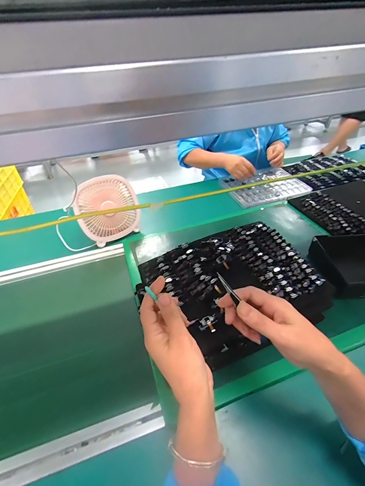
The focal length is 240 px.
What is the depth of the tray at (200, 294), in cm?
50.7
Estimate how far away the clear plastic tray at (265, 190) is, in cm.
95.7
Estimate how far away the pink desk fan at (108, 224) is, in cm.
75.3
